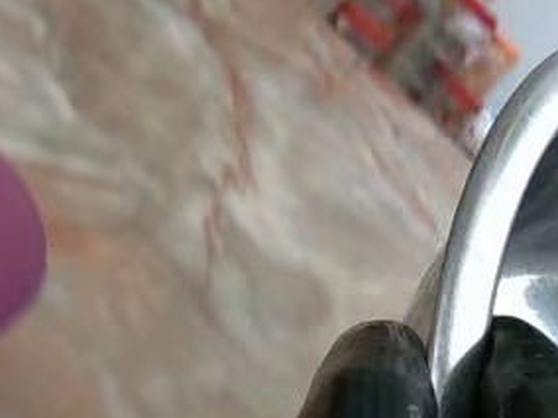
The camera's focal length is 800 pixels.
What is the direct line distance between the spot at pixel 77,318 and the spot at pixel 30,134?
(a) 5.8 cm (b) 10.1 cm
(b)
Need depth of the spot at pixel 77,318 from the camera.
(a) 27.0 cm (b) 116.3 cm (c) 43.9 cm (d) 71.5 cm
(a)
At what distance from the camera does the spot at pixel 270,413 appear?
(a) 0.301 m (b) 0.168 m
(a)
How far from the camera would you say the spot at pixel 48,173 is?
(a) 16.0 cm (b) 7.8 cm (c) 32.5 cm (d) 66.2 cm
(c)
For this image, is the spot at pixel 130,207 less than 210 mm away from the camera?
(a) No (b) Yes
(a)
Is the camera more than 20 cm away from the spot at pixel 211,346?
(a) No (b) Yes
(b)
